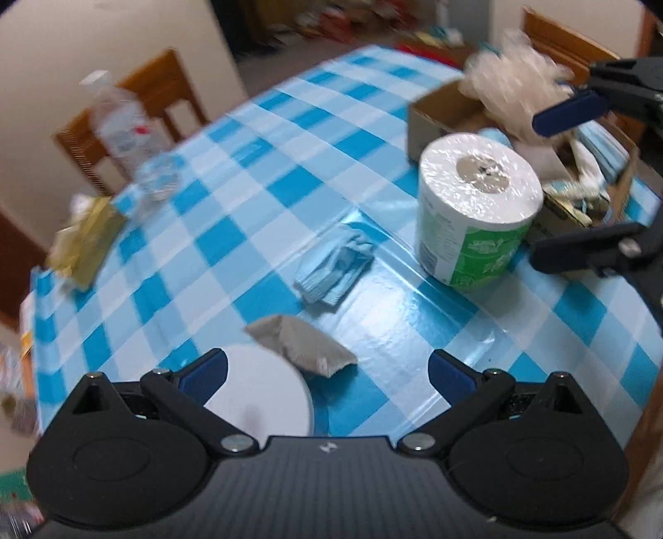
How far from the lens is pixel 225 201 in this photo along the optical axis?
37.3cm

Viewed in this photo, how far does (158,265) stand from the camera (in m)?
0.343

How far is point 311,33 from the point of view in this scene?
99.62 inches

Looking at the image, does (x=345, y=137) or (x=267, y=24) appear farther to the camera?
(x=267, y=24)

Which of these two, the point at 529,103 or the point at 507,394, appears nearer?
the point at 507,394

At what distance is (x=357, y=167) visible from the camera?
1.177 feet

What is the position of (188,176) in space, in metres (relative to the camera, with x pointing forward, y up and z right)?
(0.421, 0.155, -0.214)

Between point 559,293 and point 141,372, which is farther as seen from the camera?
point 141,372

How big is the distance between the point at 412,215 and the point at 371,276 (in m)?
0.084

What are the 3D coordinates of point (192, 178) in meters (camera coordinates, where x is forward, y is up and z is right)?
(0.416, 0.150, -0.204)

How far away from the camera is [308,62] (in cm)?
222.3

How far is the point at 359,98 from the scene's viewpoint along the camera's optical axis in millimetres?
441

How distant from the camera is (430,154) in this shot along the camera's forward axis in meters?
0.216

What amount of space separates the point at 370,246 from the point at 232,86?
1996mm

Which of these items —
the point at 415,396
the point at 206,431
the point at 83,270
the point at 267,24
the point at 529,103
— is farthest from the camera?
the point at 267,24

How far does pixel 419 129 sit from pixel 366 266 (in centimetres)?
16.0

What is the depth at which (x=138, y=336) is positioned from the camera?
299 mm

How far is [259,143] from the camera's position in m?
0.424

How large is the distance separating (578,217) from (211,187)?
44.9cm

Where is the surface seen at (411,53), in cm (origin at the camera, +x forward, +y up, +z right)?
(142.7, 132.6, 49.6)

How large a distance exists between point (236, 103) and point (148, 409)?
2193 millimetres

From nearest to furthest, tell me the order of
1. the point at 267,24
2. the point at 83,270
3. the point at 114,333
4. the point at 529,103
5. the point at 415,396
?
the point at 415,396
the point at 529,103
the point at 114,333
the point at 83,270
the point at 267,24
